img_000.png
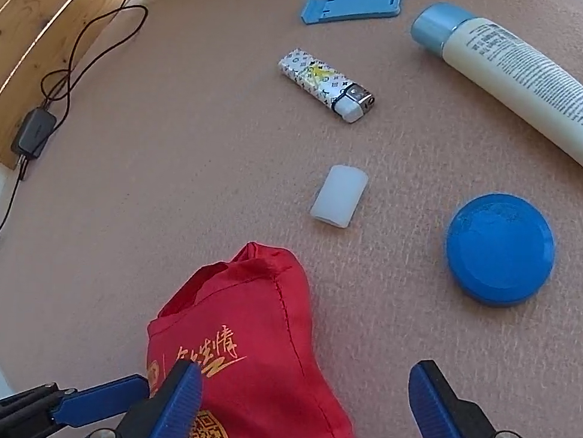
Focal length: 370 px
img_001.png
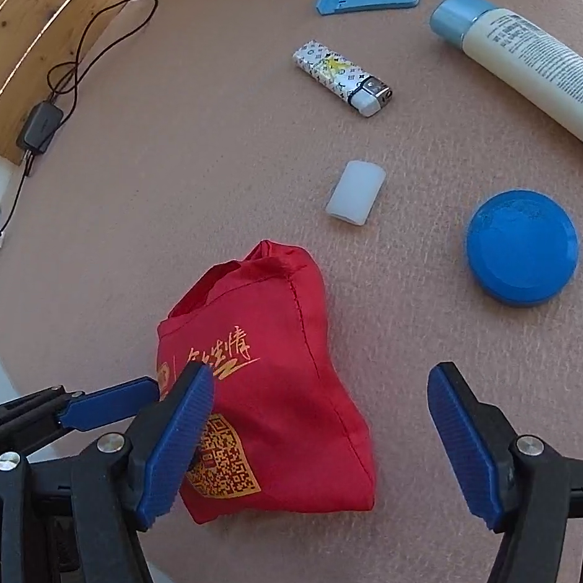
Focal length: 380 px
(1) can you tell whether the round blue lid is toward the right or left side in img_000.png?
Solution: right
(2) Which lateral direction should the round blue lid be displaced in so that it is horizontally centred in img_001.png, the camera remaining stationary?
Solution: left
